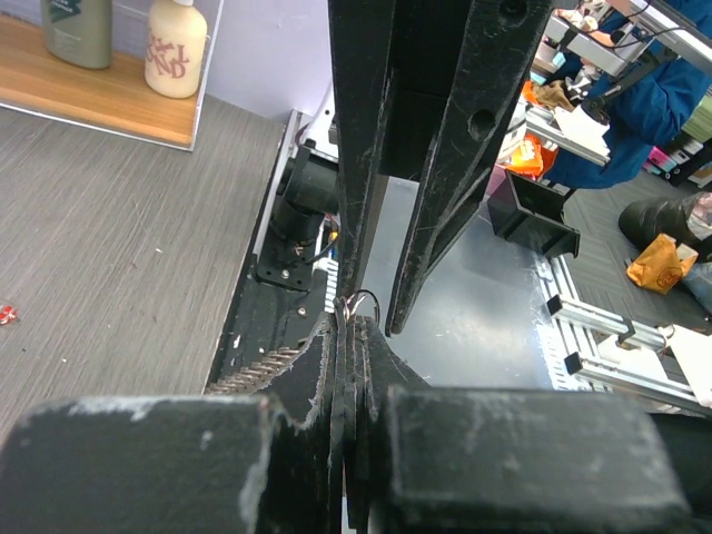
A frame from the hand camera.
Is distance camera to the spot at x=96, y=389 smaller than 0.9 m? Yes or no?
yes
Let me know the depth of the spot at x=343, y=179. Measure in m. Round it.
0.15 m
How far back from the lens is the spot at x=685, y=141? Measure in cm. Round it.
399 cm
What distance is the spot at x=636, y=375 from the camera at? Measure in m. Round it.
0.70 m
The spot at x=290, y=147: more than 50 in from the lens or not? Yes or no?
no
